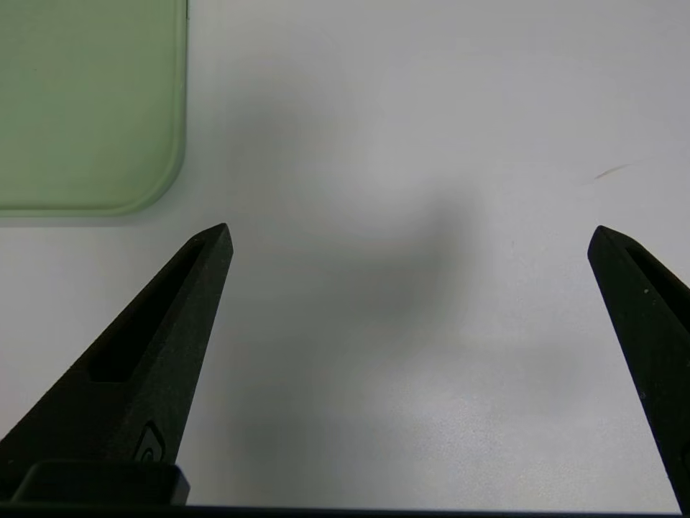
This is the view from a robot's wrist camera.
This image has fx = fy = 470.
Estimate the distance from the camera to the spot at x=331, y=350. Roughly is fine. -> 0.22 meters
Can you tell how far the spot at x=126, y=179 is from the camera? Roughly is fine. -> 0.23 meters
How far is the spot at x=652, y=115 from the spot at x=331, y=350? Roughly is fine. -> 0.19 meters
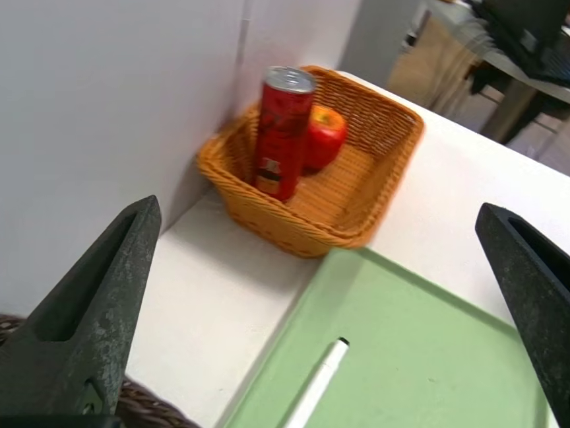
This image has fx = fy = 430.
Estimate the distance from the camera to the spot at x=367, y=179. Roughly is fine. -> 0.57 meters
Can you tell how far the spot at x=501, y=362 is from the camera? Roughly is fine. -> 0.44 meters
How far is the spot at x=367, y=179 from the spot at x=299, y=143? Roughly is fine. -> 0.15 meters
